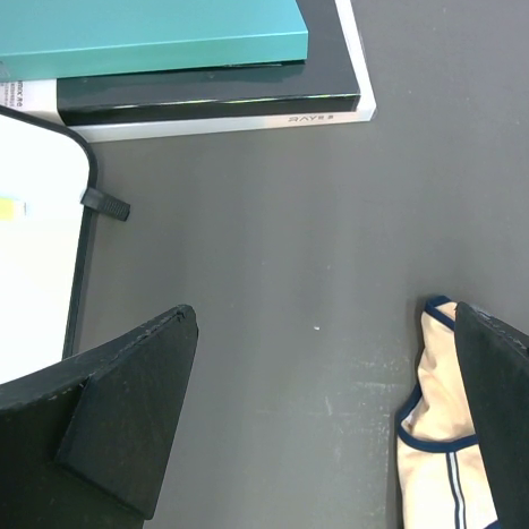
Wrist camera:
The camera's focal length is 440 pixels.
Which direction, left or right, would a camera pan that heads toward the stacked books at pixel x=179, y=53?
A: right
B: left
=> B
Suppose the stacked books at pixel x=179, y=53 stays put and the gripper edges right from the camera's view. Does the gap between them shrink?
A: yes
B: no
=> B
